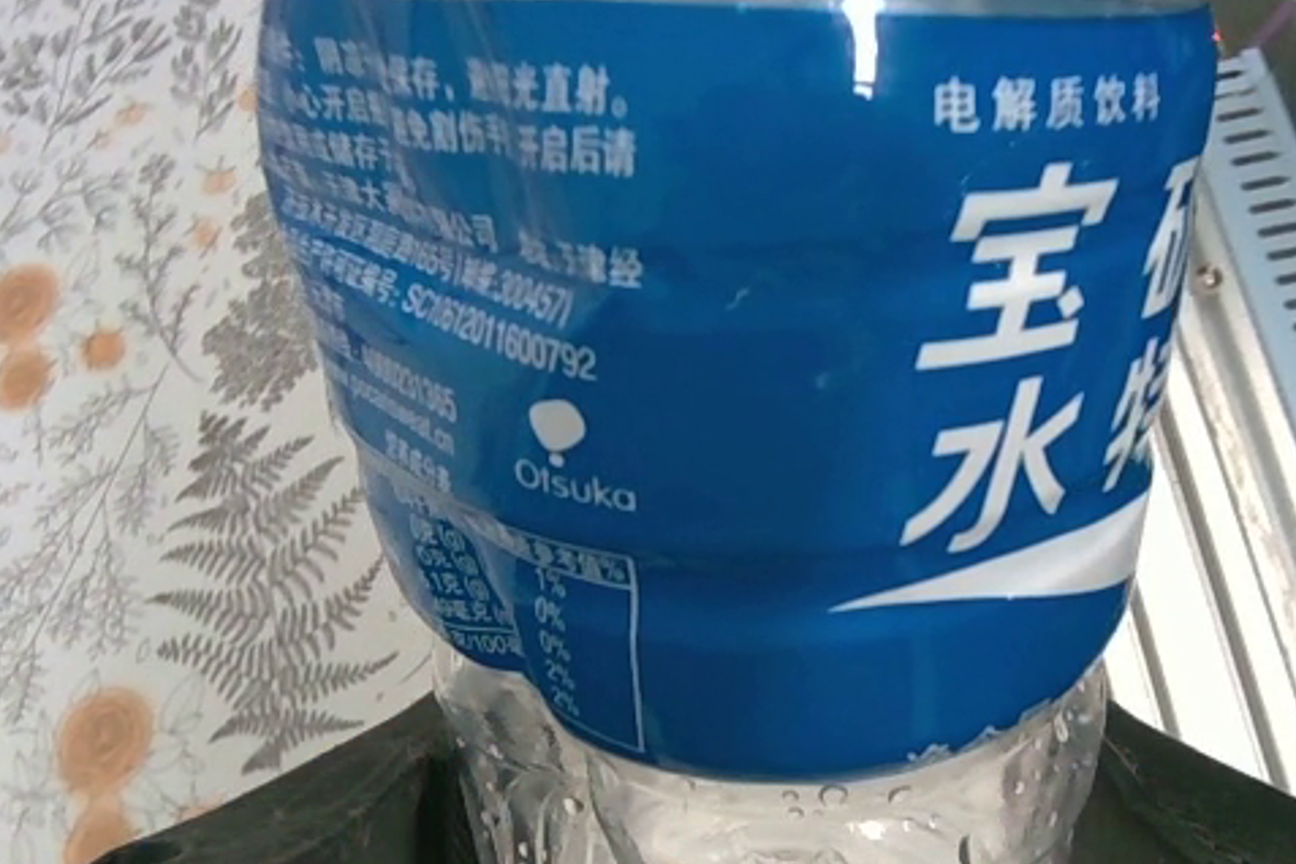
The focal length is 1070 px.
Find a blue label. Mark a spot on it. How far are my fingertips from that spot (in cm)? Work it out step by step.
Where the fingertips would meet: pixel (778, 661), depth ≈ 14.9 cm
Blue label: pixel (753, 321), depth ≈ 5.6 cm
Ahead = object depth − fingertip depth = 5.6 − 14.9 = -9.3 cm
Right of the fingertips ≈ -0.2 cm
Down from the fingertips ≈ -3.0 cm
Straight-line distance = √(ahead² + right² + down²) = √((-9.3)² + (-0.2)² + (-3.0)²) = 9.8 cm
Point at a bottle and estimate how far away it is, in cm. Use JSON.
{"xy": [734, 218], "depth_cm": 5.4}
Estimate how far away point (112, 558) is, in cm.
43.2
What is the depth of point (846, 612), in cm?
6.4
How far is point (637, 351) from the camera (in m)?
0.06
